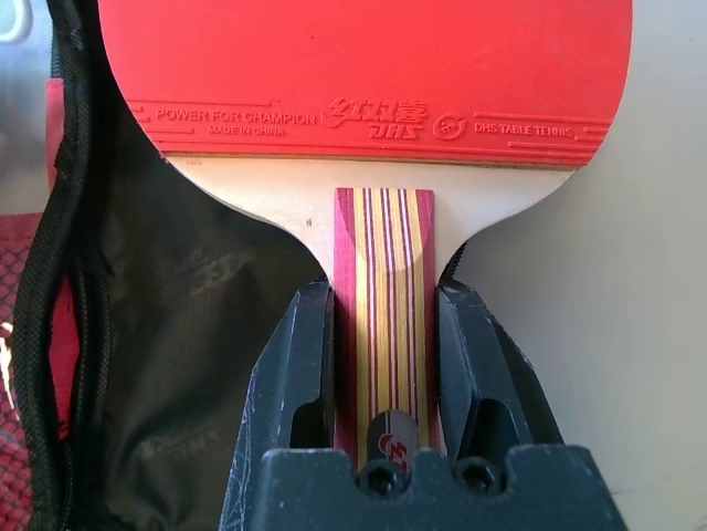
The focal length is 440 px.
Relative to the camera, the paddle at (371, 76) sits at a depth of 99 mm.
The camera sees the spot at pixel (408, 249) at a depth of 99 mm.
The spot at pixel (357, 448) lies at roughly 96 mm from the camera.
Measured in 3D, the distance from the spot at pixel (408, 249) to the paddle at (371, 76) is 40 mm.
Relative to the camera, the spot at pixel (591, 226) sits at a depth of 175 mm.
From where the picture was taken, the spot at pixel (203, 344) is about 171 mm away.
